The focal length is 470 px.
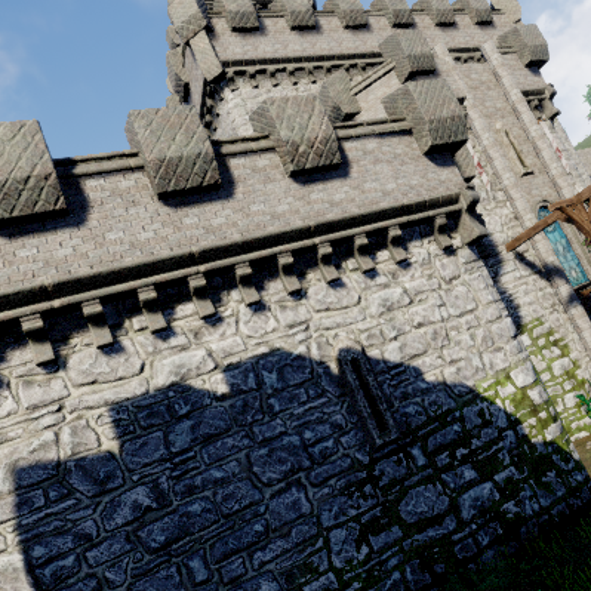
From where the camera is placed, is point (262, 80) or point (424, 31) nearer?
point (262, 80)

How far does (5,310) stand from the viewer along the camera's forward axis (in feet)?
28.6

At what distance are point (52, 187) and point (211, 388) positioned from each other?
4.71 m

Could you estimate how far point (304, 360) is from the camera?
10218 mm

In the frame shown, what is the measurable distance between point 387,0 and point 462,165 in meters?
15.3

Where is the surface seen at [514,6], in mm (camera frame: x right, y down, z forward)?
(13522, -17570, 29623)

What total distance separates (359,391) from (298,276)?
2.97 m

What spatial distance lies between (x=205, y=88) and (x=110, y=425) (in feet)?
60.7

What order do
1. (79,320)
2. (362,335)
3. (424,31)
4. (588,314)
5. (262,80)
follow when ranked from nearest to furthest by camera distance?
(79,320) < (362,335) < (588,314) < (262,80) < (424,31)

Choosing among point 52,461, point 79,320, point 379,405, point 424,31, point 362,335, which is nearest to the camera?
point 52,461

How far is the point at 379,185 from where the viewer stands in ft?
39.3

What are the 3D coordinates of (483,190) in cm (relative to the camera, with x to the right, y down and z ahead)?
(781, -429, 1944)

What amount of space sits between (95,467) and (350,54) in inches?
900

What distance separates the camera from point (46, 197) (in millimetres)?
9191

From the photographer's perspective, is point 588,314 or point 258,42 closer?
point 588,314

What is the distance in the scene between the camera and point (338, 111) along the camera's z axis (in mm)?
20908

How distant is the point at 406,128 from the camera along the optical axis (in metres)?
12.8

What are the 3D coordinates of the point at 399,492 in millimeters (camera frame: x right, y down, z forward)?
(2222, 4213, 9654)

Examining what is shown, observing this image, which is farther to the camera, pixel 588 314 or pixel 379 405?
pixel 588 314

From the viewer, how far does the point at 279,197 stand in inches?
434

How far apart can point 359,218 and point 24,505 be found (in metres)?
8.75

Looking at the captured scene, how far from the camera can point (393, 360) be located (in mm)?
10798

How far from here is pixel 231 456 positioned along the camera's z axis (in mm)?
9077
